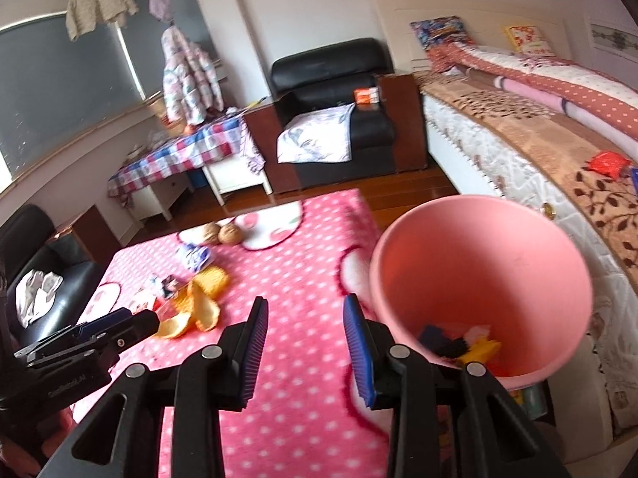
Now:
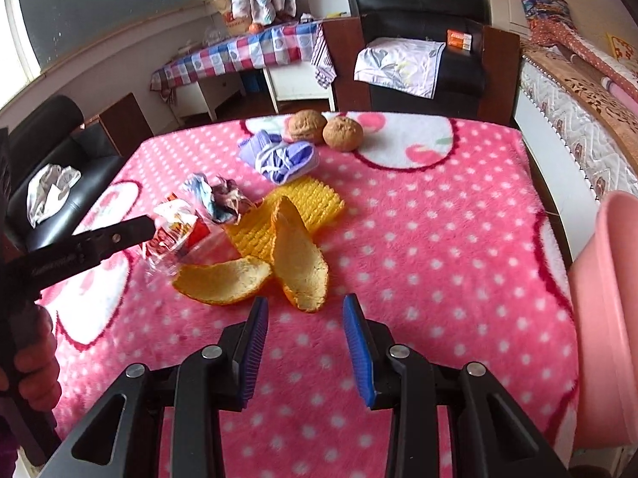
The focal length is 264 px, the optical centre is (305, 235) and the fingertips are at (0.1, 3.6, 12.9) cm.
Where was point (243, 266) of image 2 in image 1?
[180, 317]
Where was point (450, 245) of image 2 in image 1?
[284, 286]
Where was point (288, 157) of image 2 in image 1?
[198, 257]
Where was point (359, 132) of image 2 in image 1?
[239, 231]
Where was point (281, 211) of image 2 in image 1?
[193, 287]
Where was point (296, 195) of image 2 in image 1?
[204, 278]
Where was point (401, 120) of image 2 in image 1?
[269, 213]
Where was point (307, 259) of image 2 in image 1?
[210, 309]
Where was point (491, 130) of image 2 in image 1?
[331, 199]
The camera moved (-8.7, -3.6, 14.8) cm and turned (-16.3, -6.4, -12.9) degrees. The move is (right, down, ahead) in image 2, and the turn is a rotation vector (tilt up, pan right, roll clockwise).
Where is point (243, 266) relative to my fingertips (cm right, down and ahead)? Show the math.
Match in image 1: (180, 317)
Lens distortion: too large to triangulate
Depth by eye ≈ 15.9 cm
Right of the camera = (x - centre x) × depth / focal length = (243 - 305) × 15.9 / 264 = -3.7 cm
Down from the camera = (y - centre y) × depth / focal length = (266 - 235) × 15.9 / 264 = 1.9 cm
From the fingertips = (right, down, depth) - fingertips = (-3.7, 1.9, 15.9) - (0.1, 3.6, 12.9) = (-3.8, -1.7, 3.0) cm
Would the fingertips close on that exact spot? no
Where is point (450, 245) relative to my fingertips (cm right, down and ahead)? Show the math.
Match in image 1: (284, 286)
Lens distortion: too large to triangulate
Depth by eye ≈ 15.2 cm
Right of the camera ≈ 9.4 cm
Down from the camera ≈ 0.7 cm
From the fingertips = (right, down, depth) - fingertips = (9.4, 0.7, 15.2) - (0.1, 3.6, 12.9) = (9.3, -2.9, 2.3) cm
Would the fingertips close on that exact spot? no
